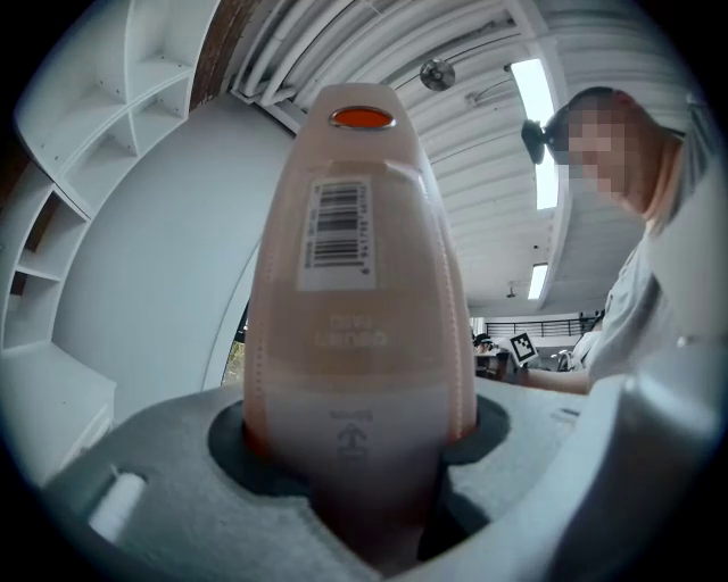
Which is nearer to the camera, would you say: the surface at 513,267 or the surface at 267,287?
The surface at 267,287, it seems.
Which is nearer to the camera, would you say: the surface at 346,235 or the surface at 462,266?
The surface at 346,235, it seems.
Which is nearer to the camera, would you say: the surface at 462,247 or the box at 358,283?
The box at 358,283, it seems.
How much distance separates the camera from the surface at 307,317?
It's about 2.8 in away.
